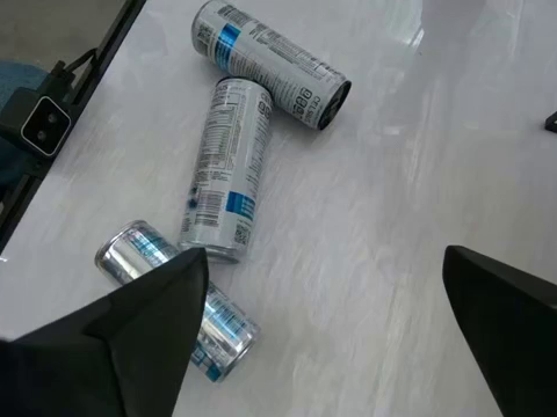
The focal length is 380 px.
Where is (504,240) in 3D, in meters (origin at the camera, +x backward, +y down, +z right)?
(-0.349, 0.030, 0.214)

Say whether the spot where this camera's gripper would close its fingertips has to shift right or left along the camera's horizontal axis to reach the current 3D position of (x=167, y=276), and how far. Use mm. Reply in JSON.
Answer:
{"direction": "left", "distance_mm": 38}

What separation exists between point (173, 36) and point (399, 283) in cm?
35.0

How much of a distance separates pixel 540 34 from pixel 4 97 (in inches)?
25.50

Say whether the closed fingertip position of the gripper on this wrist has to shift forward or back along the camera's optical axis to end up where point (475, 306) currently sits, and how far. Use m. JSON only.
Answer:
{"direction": "back", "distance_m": 0.018}

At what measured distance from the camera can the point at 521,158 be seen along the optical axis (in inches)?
14.74

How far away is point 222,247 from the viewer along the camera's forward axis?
29.1 cm

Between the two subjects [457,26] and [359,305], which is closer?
[359,305]

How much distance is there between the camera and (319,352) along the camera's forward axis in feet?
1.040

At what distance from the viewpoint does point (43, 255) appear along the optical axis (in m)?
0.338

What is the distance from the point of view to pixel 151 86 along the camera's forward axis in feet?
1.290

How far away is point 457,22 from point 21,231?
50.5 centimetres

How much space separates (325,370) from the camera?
1.027 ft

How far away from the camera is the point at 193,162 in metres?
0.368

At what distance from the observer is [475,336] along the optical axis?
0.091 meters

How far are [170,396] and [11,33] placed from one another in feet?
5.056

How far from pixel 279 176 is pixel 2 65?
421mm

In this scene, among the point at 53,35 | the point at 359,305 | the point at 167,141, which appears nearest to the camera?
the point at 359,305

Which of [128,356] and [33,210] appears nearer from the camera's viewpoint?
[128,356]

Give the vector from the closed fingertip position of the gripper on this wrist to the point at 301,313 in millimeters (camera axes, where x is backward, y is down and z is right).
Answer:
(-218, 73, 7)

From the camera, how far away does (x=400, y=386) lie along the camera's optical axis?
1.016 ft

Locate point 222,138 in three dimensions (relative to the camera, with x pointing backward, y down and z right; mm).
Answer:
(-319, -59, -47)

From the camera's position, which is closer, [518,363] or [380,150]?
[518,363]

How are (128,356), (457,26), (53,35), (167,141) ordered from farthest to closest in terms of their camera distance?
(53,35), (457,26), (167,141), (128,356)

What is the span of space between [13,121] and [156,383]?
329 millimetres

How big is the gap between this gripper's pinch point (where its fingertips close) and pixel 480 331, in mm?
42

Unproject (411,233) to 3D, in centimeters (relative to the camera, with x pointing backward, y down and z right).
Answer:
(-35.0, 2.3, 12.5)
